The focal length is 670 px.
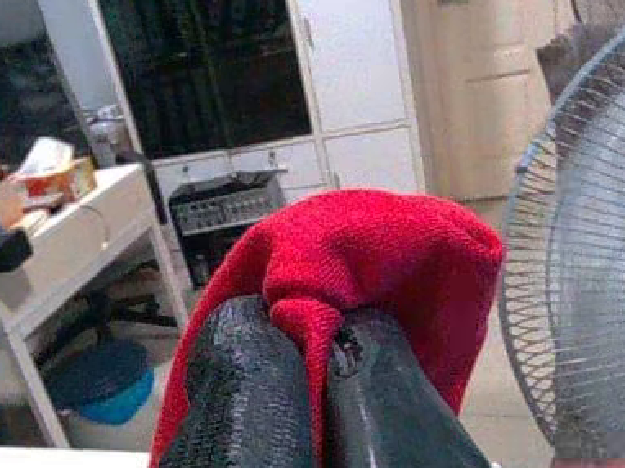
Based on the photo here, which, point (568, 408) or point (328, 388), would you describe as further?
point (568, 408)

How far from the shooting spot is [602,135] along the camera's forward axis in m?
0.532

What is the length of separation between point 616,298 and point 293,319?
498 millimetres

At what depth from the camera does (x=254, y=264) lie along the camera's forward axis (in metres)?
0.088

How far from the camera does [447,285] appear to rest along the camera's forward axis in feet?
0.292

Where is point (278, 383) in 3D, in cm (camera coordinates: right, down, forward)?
(-0.4, 1.6, 6.8)

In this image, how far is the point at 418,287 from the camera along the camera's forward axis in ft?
0.289

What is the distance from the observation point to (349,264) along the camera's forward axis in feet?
0.272

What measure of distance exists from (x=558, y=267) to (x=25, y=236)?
78.6 centimetres

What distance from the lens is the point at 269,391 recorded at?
6.6cm

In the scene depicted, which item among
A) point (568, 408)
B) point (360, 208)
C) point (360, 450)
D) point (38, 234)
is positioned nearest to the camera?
point (360, 450)

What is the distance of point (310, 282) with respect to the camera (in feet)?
0.258

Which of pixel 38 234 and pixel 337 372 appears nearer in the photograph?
pixel 337 372

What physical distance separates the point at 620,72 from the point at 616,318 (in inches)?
7.30

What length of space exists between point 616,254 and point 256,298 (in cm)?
49.1

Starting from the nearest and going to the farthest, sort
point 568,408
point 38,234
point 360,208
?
point 360,208 → point 568,408 → point 38,234

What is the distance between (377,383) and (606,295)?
0.498 metres

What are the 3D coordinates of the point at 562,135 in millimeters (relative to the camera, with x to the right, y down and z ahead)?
(197, -78, 554)

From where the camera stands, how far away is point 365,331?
0.261 ft

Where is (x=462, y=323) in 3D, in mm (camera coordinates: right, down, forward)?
(20, 12, 93)

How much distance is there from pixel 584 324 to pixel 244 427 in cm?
51.2

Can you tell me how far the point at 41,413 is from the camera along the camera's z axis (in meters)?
1.050

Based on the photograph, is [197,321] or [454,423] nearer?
[454,423]
